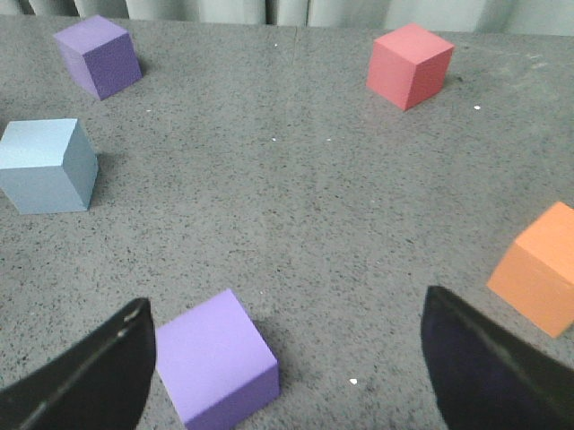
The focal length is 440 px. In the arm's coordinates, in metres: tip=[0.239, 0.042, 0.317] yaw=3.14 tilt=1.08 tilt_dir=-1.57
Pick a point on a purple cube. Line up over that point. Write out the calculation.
Purple cube: at (216, 362)
Where the gripper would land: below the image
Offset right in the image ≈ -0.048 m
Offset up in the image ≈ 0.048 m
Image right, in the arm's axes = (cos(yaw), sin(yaw)) = (cos(3.14), sin(3.14)) = (-1.000, 0.002)
Image up, in the arm's axes = (-sin(yaw), cos(yaw)) = (-0.002, -1.000)
Move = offset right × image right + offset up × image up = -0.048 × (-1.000, 0.002) + 0.048 × (-0.002, -1.000) = (0.048, -0.048) m
New position = tip + move = (0.239, 0.042) + (0.048, -0.048) = (0.287, -0.006) m
Length of the move = √(0.048² + (-0.048)²) = 0.068 m
Already lined up (within 0.02 m)? 0.068 ≥ 0.02, so no
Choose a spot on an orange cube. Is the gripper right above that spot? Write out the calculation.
Orange cube: at (537, 270)
Where the gripper would land: below the image
Offset right in the image ≈ 0.165 m
Offset up in the image ≈ 0.113 m
Image right, in the arm's axes = (cos(yaw), sin(yaw)) = (cos(3.14), sin(3.14)) = (-1.000, 0.002)
Image up, in the arm's axes = (-sin(yaw), cos(yaw)) = (-0.002, -1.000)
Move = offset right × image right + offset up × image up = 0.165 × (-1.000, 0.002) + 0.113 × (-0.002, -1.000) = (-0.165, -0.113) m
New position = tip + move = (0.239, 0.042) + (-0.165, -0.113) = (0.074, -0.071) m
Length of the move = √((-0.165)² + (-0.113)²) = 0.200 m
Lined up (within 0.02 m)? 0.200 ≥ 0.02, so no
